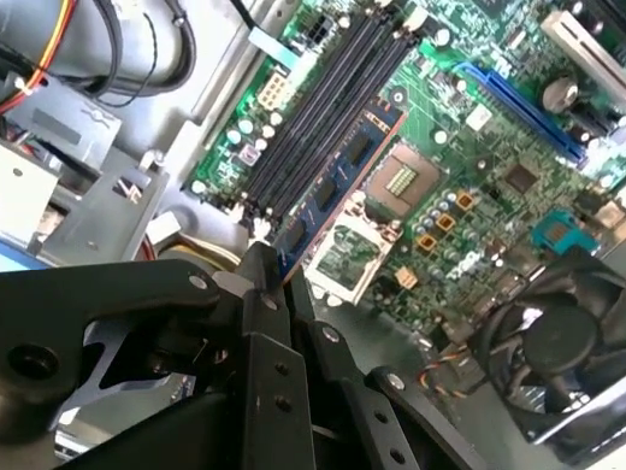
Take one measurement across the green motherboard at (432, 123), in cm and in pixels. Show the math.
True size ≈ 24.2 cm
Edges: (286, 30), (599, 230)
Size in the image = √((599 − 286)² + (230 − 30)²) = 371 px
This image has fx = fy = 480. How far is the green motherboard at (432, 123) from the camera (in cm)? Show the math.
Depth = focal length × true size ÷ size in the image = 480 × 24.2 ÷ 371 = 31.3 cm
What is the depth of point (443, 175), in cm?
31.8
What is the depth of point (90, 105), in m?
0.254
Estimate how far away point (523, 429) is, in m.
0.259
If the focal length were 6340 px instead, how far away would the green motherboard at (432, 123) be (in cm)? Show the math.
Depth = focal length × true size ÷ size in the image = 6340 × 24.2 ÷ 371 = 413.6 cm
